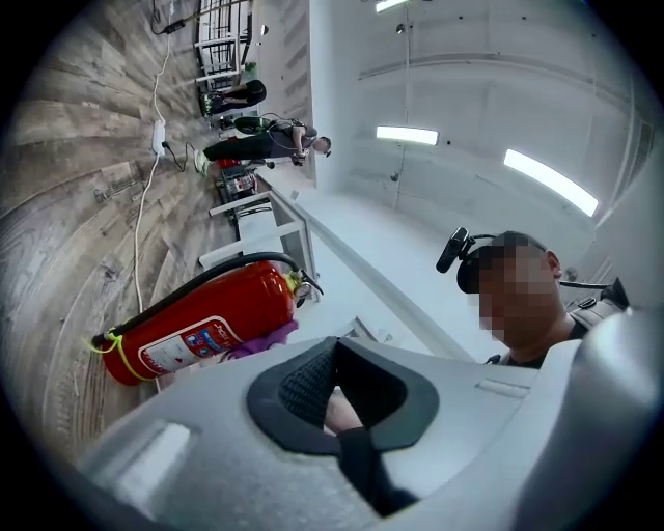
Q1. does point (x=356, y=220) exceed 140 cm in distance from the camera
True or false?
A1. True.

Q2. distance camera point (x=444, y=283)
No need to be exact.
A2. 163 cm.

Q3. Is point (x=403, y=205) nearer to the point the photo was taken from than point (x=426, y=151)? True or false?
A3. False.

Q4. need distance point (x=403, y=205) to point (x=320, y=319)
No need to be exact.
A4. 263 cm.

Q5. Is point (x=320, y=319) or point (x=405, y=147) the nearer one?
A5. Point (x=320, y=319).

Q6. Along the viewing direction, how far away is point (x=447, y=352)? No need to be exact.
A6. 119 cm.

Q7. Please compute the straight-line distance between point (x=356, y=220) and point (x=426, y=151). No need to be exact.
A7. 172 cm.

